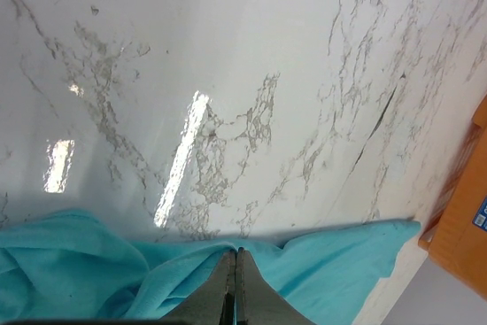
### How far are the gripper fingertips from the teal cloth @ (56, 273)? No need to be exact.
0.09 m

